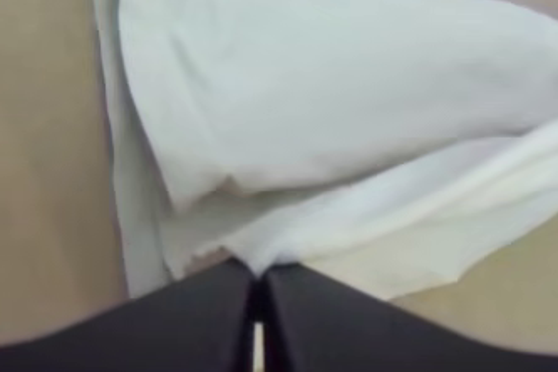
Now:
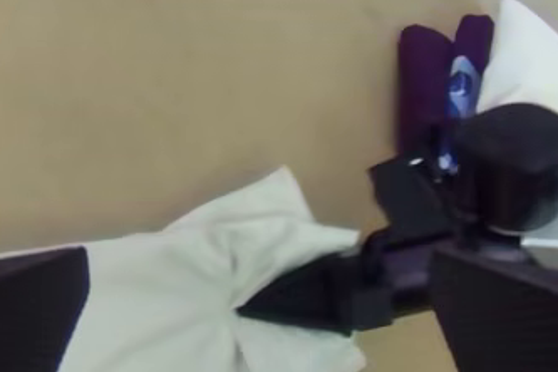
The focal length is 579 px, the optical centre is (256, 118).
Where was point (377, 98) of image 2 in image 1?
out of view
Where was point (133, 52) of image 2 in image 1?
out of view
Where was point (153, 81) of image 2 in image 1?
out of view
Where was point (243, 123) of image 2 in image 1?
out of view
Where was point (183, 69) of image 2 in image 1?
out of view
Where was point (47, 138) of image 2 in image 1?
out of view
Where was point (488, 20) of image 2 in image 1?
out of view
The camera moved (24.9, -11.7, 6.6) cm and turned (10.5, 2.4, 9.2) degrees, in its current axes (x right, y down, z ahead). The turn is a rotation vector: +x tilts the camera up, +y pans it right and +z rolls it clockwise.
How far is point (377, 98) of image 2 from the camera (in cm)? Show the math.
In image 1: out of view, so can't triangulate
Depth by eye ≈ 60.0 cm
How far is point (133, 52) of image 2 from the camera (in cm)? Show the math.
In image 1: out of view, so can't triangulate
Depth by eye ≈ 44.1 cm
